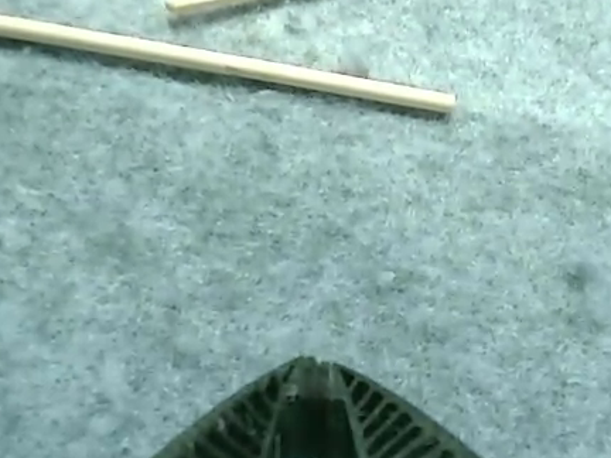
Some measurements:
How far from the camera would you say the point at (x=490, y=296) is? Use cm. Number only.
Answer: 17.6
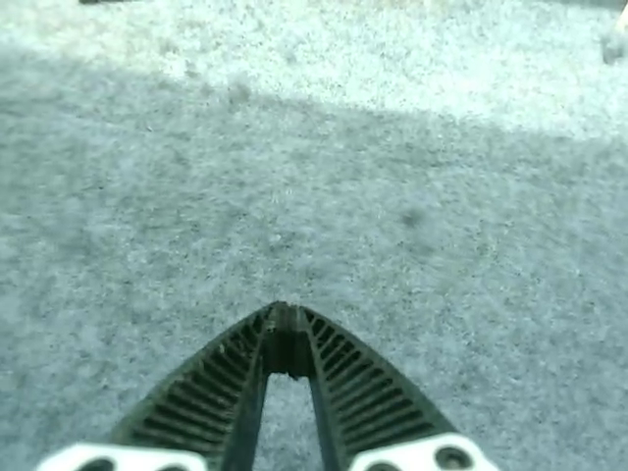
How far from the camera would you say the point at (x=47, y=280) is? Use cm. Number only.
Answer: 15.7
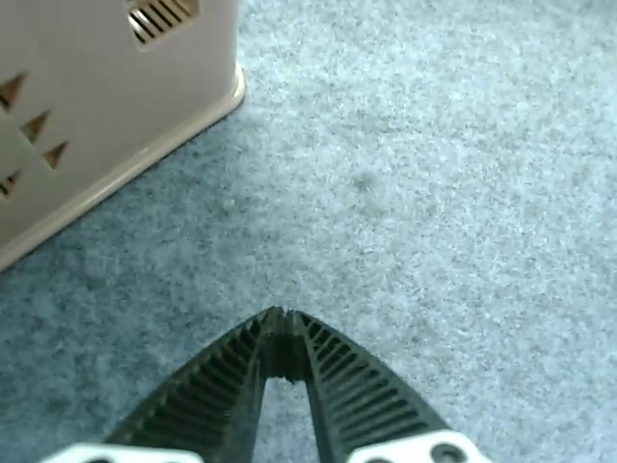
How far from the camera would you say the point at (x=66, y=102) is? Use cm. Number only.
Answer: 12.4
